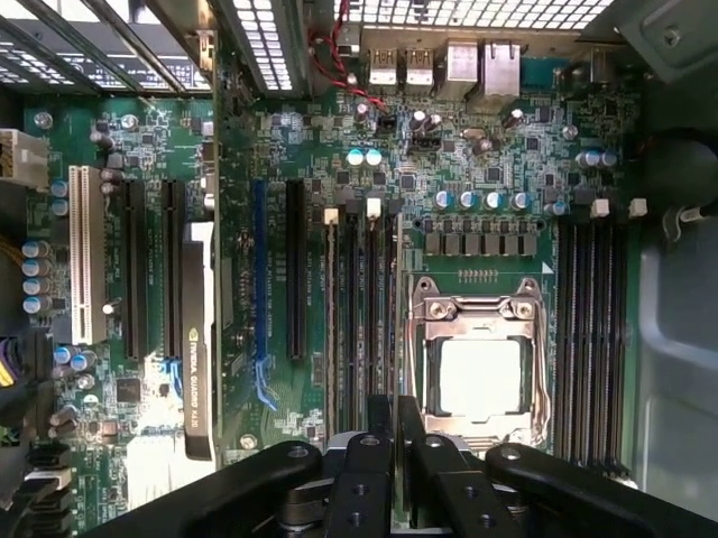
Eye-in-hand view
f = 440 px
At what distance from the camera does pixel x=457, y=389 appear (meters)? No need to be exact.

~0.23 m

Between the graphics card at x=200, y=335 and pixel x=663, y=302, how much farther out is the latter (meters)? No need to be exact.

~0.07 m

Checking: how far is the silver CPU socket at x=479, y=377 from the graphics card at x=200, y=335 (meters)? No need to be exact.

~0.14 m

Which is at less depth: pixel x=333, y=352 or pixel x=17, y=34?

Pixel x=17, y=34

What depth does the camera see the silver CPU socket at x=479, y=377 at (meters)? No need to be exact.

~0.23 m

